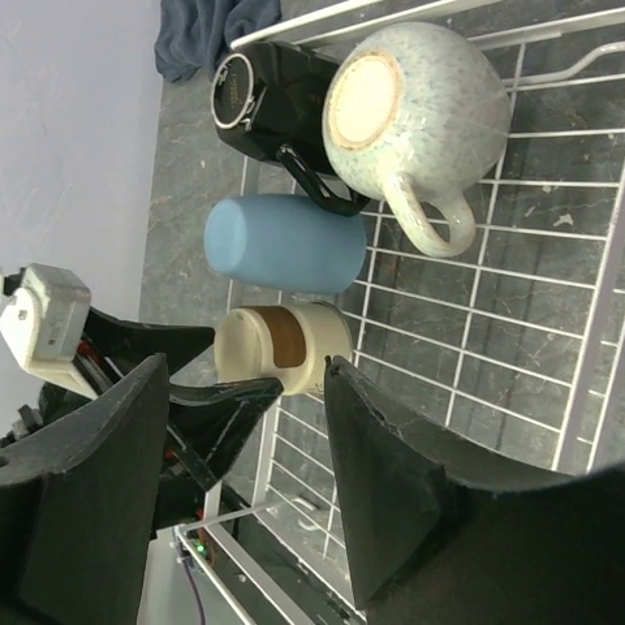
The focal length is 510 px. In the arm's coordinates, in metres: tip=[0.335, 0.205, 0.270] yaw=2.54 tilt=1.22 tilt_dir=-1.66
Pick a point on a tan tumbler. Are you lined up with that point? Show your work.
Tan tumbler: pixel (284, 344)
Where the gripper would land, going straight down: (589, 360)
Gap right in the picture ≈ -0.152 m
Gap up in the picture ≈ 0.012 m
Picture right, in the arm's axes = (cos(yaw), sin(yaw)) = (cos(2.54), sin(2.54)) = (-0.824, 0.566)
Picture up, in the arm's axes = (-sin(yaw), cos(yaw)) = (-0.566, -0.824)
Move = gap right × picture right + gap up × picture up = -0.152 × (-0.824, 0.566) + 0.012 × (-0.566, -0.824) = (0.118, -0.096) m
Goal = tip + move = (0.335, 0.205) + (0.118, -0.096) = (0.453, 0.109) m
Length of the move = √(0.118² + (-0.096)²) = 0.152 m
Lined up (within 0.02 m)? 0.152 ≥ 0.02, so no
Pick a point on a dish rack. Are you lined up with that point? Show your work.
Dish rack: pixel (597, 314)
Where the gripper would land, going straight down: (589, 360)
Gap right in the picture ≈ 0.042 m
Gap up in the picture ≈ 0.020 m
Picture right, in the arm's axes = (cos(yaw), sin(yaw)) = (cos(2.54), sin(2.54)) = (-0.824, 0.566)
Picture up, in the arm's axes = (-sin(yaw), cos(yaw)) = (-0.566, -0.824)
Move = gap right × picture right + gap up × picture up = 0.042 × (-0.824, 0.566) + 0.020 × (-0.566, -0.824) = (-0.046, 0.007) m
Goal = tip + move = (0.335, 0.205) + (-0.046, 0.007) = (0.289, 0.212) m
Length of the move = √((-0.046)² + 0.007²) = 0.047 m
Lined up (within 0.02 m)? 0.047 ≥ 0.02, so no
